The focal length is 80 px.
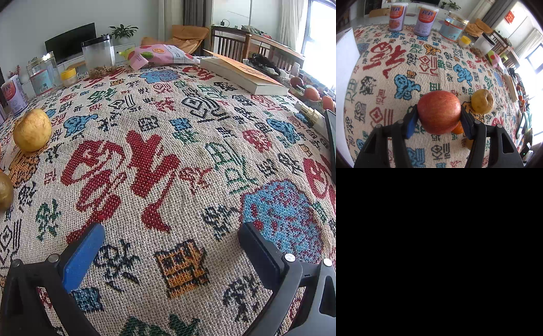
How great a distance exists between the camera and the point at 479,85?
251mm

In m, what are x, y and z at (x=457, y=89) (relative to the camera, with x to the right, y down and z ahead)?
(0.049, 0.011, 0.206)

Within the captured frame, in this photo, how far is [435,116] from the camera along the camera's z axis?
8.3 centimetres

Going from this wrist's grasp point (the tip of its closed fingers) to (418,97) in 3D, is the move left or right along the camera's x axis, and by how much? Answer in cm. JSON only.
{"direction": "left", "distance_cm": 4.1}

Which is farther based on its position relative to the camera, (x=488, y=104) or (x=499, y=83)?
(x=499, y=83)

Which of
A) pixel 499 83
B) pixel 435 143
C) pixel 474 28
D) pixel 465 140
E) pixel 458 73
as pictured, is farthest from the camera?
pixel 474 28

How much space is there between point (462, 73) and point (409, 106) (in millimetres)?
181

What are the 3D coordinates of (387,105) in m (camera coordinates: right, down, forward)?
(-0.098, 0.038, 0.129)

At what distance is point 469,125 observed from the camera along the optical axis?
0.068 meters

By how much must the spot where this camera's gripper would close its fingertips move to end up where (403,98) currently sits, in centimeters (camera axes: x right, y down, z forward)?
(-6.9, -1.0, 1.7)

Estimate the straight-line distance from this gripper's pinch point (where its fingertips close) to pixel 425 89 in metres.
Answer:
0.058

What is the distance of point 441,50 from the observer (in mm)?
254

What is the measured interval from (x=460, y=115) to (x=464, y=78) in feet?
0.520

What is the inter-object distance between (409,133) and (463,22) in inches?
13.44

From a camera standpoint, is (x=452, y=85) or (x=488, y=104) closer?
(x=488, y=104)

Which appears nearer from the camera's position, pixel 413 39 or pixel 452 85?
pixel 452 85

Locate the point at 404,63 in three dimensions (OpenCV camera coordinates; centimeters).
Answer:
(-8.5, -5.4, 18.2)

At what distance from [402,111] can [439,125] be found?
86mm

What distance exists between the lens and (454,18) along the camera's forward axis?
20.9 cm

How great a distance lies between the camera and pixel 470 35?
4.972 ft

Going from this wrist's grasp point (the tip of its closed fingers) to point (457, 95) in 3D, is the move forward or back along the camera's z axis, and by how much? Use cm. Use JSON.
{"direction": "forward", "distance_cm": 6.7}

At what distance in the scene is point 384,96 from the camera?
0.434 feet

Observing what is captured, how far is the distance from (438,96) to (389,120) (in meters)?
0.107

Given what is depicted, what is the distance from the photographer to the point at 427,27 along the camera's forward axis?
227 mm

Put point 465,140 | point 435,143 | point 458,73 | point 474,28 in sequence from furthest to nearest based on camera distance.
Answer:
point 474,28 > point 458,73 > point 465,140 > point 435,143

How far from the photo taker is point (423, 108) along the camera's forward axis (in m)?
0.090

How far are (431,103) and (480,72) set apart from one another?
27.6 centimetres
